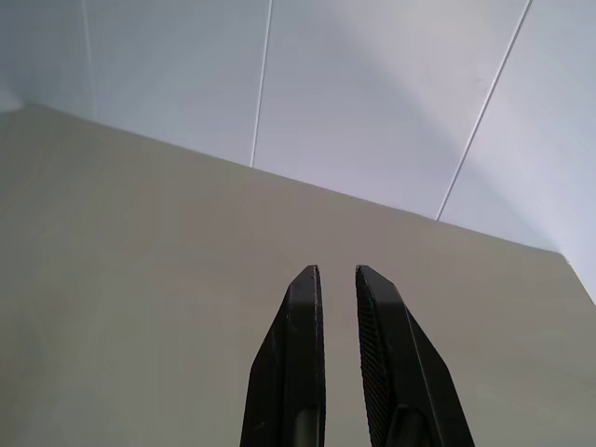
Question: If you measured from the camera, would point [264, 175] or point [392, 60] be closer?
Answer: point [392, 60]

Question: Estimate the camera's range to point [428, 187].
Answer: about 66.5cm

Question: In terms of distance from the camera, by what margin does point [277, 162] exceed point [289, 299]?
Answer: about 63.7cm

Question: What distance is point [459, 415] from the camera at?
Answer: about 6.2cm

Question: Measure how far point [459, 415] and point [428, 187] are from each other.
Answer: about 64.8cm

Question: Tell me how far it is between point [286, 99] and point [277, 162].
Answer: about 12.0cm

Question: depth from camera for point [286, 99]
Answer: about 67.1cm

